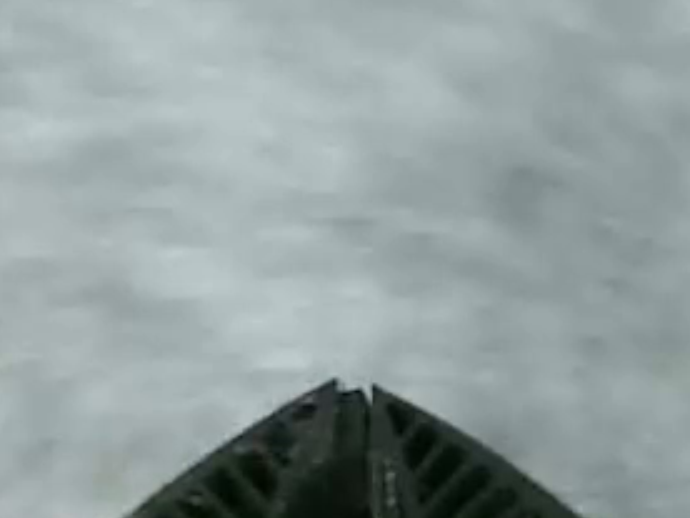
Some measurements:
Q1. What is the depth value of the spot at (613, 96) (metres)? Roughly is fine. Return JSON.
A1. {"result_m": 0.14}

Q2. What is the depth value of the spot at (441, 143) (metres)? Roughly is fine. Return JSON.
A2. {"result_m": 0.14}

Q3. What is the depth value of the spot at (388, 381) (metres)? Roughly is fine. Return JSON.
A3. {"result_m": 0.15}

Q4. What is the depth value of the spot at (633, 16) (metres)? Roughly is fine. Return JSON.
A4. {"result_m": 0.14}

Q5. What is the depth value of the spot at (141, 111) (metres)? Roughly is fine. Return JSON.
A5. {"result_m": 0.14}

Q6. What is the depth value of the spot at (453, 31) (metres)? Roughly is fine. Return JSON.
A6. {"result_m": 0.14}

